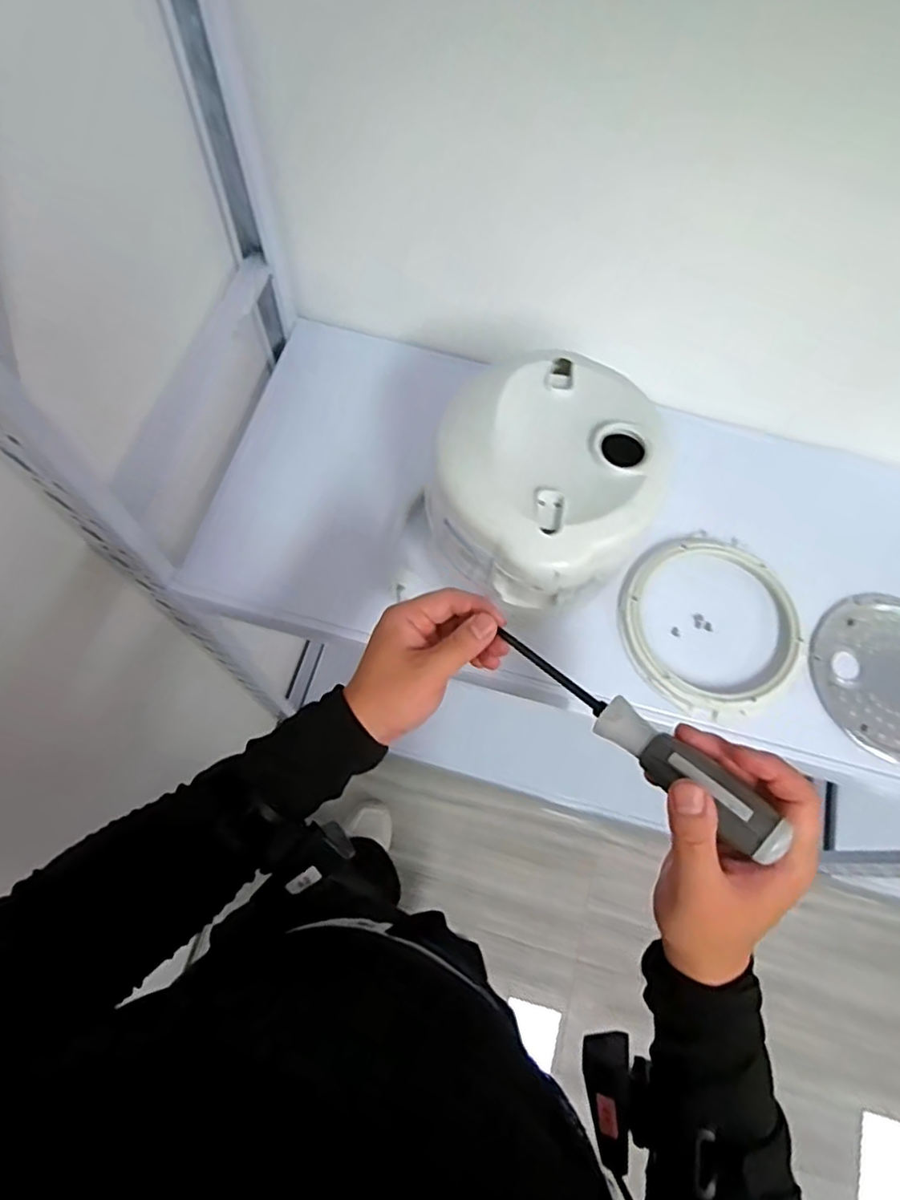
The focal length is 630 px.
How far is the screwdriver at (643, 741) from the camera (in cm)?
37.7
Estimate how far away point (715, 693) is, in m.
0.681
